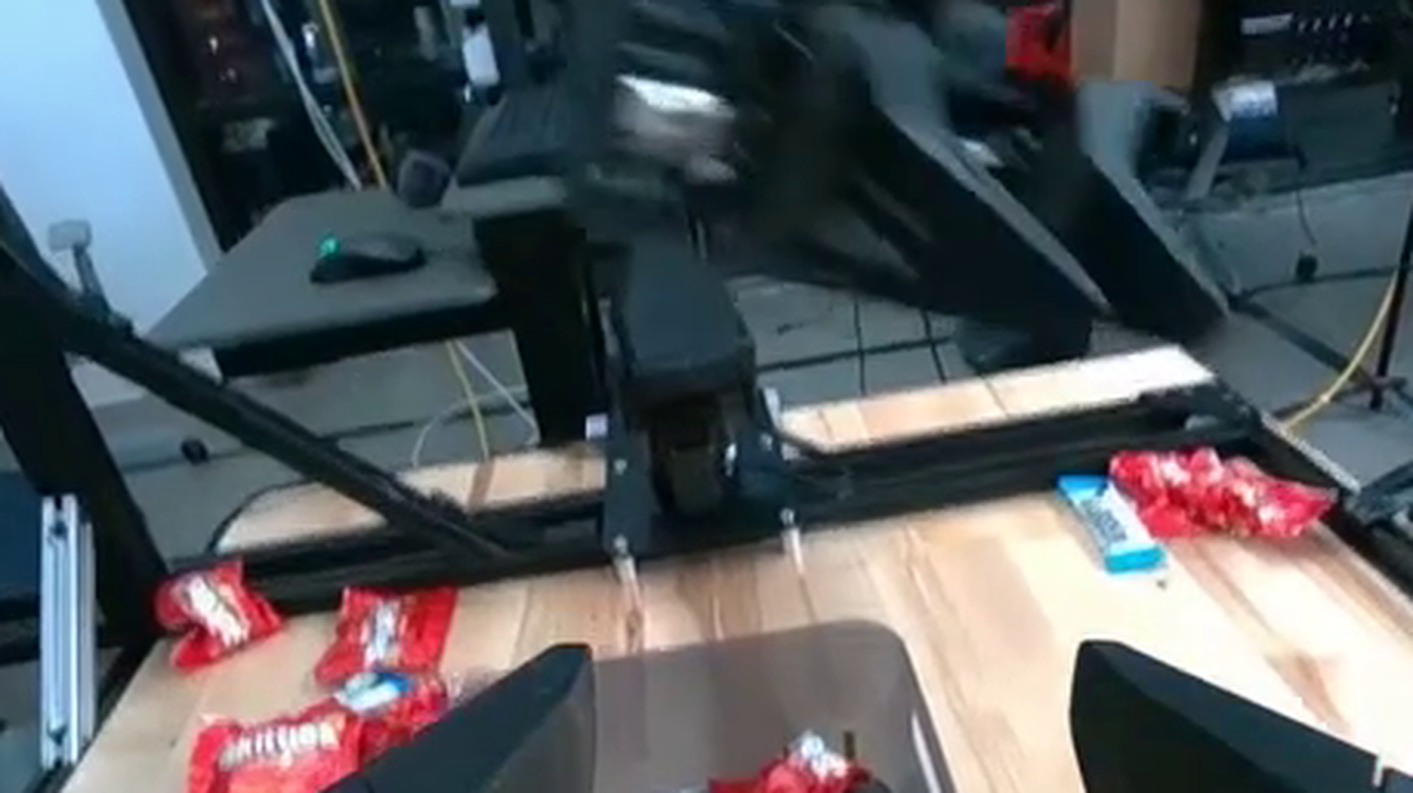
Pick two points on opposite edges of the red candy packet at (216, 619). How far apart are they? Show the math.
Actual size ≈ 5.4 cm
Endpoints: (194, 575), (232, 652)
Apparent size = √((232 − 194)² + (652 − 575)²) = 86 px
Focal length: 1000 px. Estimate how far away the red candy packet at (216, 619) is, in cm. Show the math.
Distance = focal length × actual size / apparent size = 1000 × 5.4 / 86 = 62.8 cm
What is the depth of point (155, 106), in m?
3.092
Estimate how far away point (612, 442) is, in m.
0.747
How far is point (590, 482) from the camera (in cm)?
75.3
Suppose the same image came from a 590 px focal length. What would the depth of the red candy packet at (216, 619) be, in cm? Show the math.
Distance = focal length × actual size / apparent size = 590 × 5.4 / 86 = 37.0 cm
